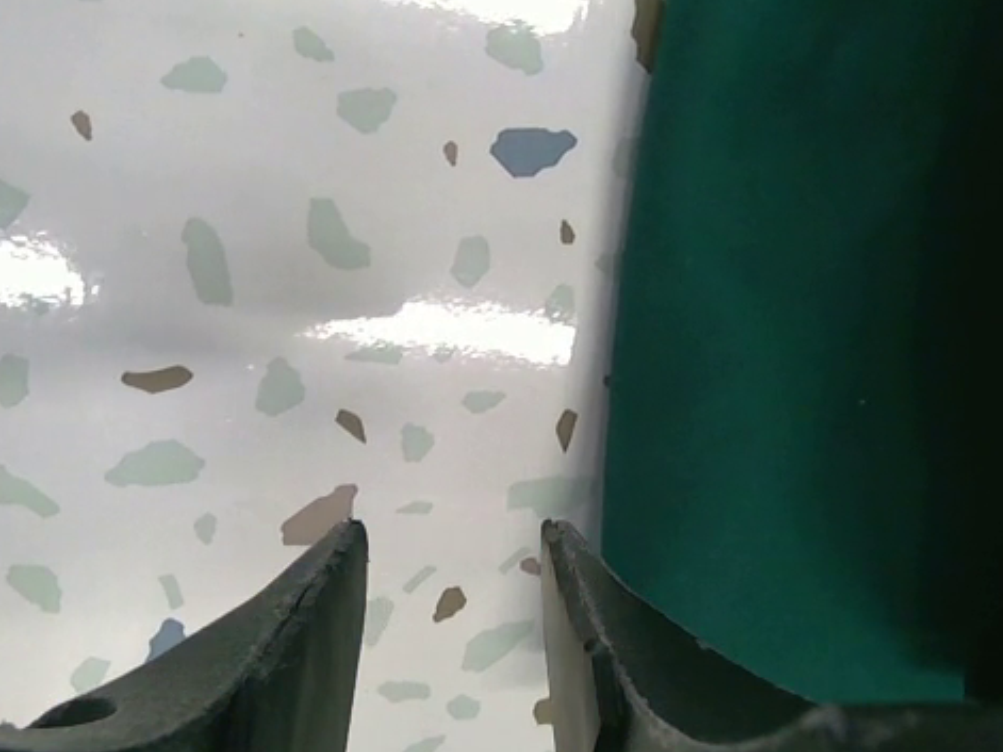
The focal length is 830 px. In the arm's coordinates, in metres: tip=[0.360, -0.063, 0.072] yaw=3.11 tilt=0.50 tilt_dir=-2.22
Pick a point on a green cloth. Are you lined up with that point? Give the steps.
Green cloth: pixel (897, 69)
Spot straight below the gripper: (388, 393)
Error right in the image ~ 0.119 m
Error up in the image ~ 0.074 m
Image right, in the arm's axes = (cos(yaw), sin(yaw)) = (cos(3.11), sin(3.11)) = (-1.000, 0.032)
Image up, in the arm's axes = (-sin(yaw), cos(yaw)) = (-0.032, -1.000)
Move = error right * image right + error up * image up = 0.119 * (-1.000, 0.032) + 0.074 * (-0.032, -1.000) = (-0.121, -0.070) m
Target = tip + move = (0.360, -0.063) + (-0.121, -0.070) = (0.239, -0.133) m
Length of the move = sqrt((-0.121)**2 + (-0.070)**2) = 0.140 m
Lined up (within 0.02 m)? 0.140 >= 0.02, so no
